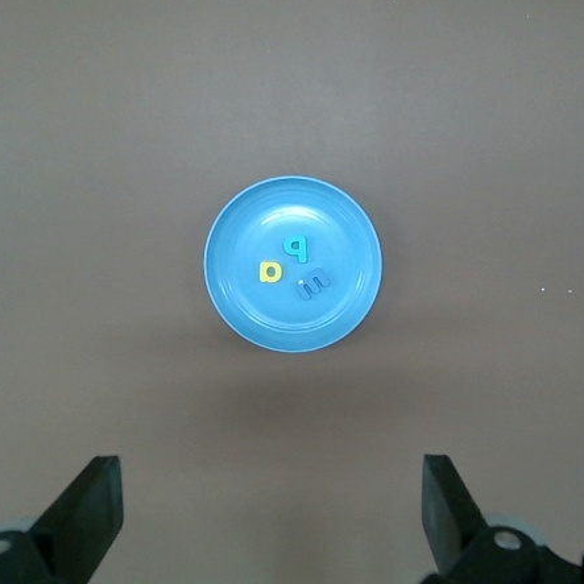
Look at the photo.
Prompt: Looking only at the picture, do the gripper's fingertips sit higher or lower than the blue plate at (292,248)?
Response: Lower.

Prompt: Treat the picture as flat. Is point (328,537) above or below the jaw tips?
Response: Below.

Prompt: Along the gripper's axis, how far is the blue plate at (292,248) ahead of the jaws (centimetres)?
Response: Around 43 centimeters.

